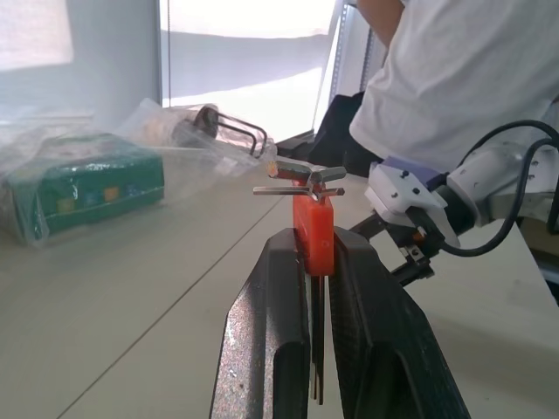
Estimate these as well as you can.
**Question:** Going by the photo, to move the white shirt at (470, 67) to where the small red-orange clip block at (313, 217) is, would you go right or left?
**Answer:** left

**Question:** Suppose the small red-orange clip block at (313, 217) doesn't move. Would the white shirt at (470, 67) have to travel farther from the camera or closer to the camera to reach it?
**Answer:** closer

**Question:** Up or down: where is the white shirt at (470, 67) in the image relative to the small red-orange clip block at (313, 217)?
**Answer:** up

